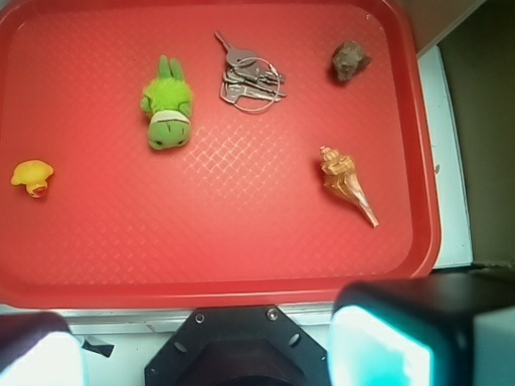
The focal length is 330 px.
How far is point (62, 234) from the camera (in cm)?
29.8
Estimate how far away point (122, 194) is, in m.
0.303
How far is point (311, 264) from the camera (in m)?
0.300
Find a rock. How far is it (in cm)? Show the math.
Position in the image: (350, 61)
Edges: (334, 71), (362, 48)
Size in pixels = sqrt((362 - 334)**2 + (71 - 48)**2) = 36 px
Real size ~ 3.5 cm
Depth = focal length * real size / size in pixels = 330 * 3.5 / 36 = 32.1 cm
